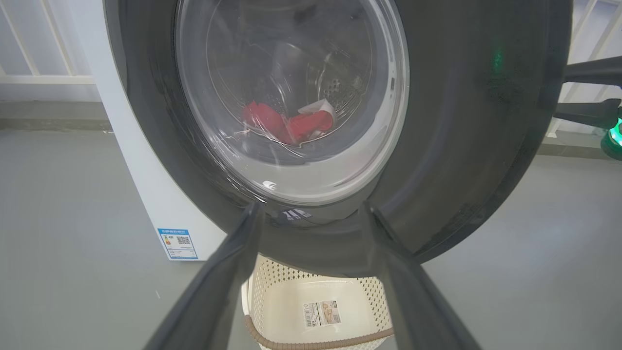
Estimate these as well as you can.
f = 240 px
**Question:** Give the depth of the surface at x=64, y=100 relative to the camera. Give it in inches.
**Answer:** 42.7 in.

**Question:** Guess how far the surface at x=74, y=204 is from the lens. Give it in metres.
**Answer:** 0.757 m.

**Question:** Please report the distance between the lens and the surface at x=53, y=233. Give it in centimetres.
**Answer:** 67.0 cm.

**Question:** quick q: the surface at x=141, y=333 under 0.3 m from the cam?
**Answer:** No.

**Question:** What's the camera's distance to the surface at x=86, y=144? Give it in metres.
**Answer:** 1.032 m.

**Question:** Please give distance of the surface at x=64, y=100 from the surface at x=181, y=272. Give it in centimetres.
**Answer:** 115.5 cm.

